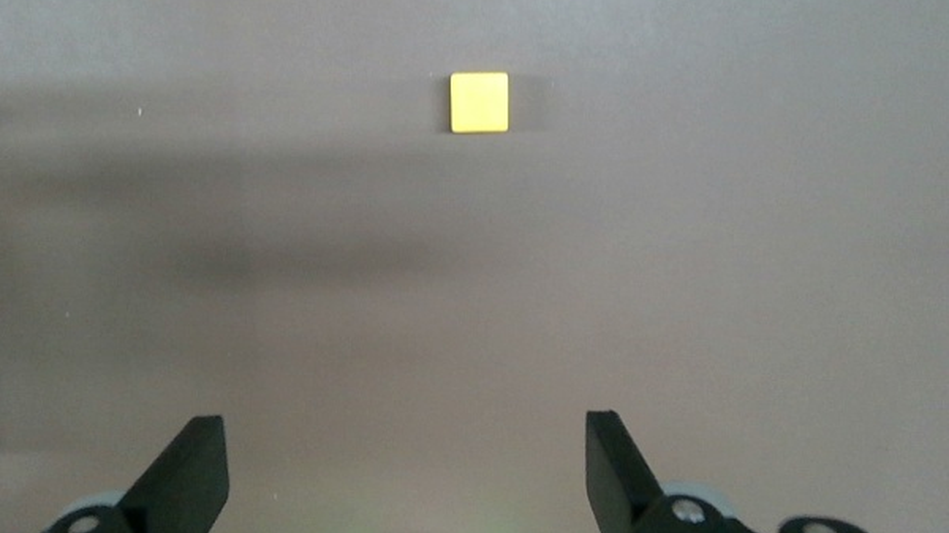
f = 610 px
Operator: how far forward along the approach axis is the yellow block relative to the finger tips
In inches, please.
Robot: 15.4
Operator: gripper has to go left to reach the yellow block? Write 1 for yes and 0 for no.
Robot: 0
Operator: What is the up/down distance the TCP must travel in the tool frame to align with the yellow block in inches? Count up as positive.
Robot: 4.3
